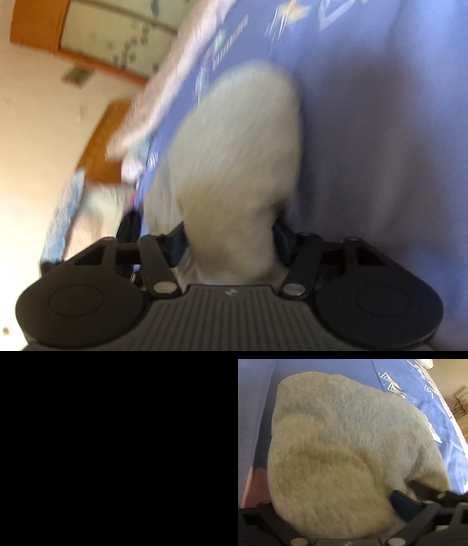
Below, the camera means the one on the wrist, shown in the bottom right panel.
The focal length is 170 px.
**I want to know how far point (458,516) is from the camera. Measure in m.**
It's 0.070 metres away.

**Which one is closer to the lens, point (256,512) or point (450,386), in this image?**
Point (256,512) is nearer the lens.

**How far is point (272,370) from where the picture was taken in m?**
0.201 metres.

